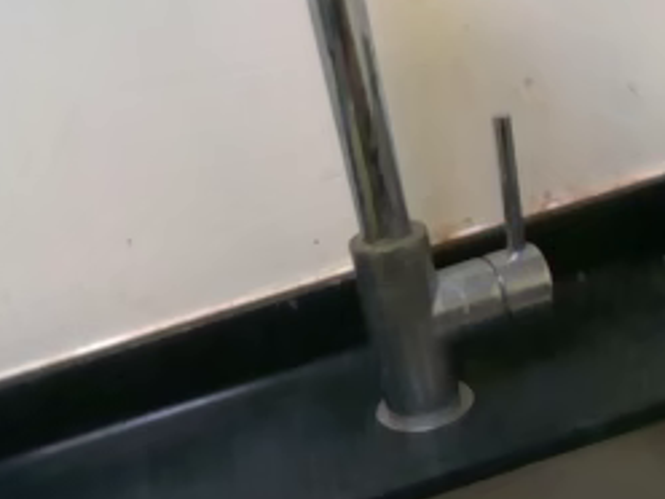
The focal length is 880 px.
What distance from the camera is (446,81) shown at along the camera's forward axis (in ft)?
1.627

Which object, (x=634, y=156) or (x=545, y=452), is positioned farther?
(x=634, y=156)

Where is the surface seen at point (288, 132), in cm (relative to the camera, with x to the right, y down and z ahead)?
(-2.4, -6.1, 47.9)

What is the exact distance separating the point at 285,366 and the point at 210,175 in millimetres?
113

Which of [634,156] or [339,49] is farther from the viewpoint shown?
[634,156]

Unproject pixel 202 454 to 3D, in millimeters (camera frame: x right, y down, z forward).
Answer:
(-67, 105, 437)

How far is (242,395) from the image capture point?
19.06 inches

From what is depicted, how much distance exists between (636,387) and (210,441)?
0.690 ft

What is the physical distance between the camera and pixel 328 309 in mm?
488

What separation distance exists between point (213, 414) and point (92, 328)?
0.276 ft

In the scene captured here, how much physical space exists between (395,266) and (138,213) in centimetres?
16.0

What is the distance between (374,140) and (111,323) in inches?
7.64

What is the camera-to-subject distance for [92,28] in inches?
17.66

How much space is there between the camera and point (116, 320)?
0.487 m

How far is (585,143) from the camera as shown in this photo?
523 mm

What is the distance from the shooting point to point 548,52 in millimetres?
504

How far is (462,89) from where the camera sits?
0.499 m

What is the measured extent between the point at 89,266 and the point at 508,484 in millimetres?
250

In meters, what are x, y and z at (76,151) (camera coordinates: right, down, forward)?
(-0.134, -0.050, 0.462)

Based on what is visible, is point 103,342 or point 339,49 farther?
point 103,342

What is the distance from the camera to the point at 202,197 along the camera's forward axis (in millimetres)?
479
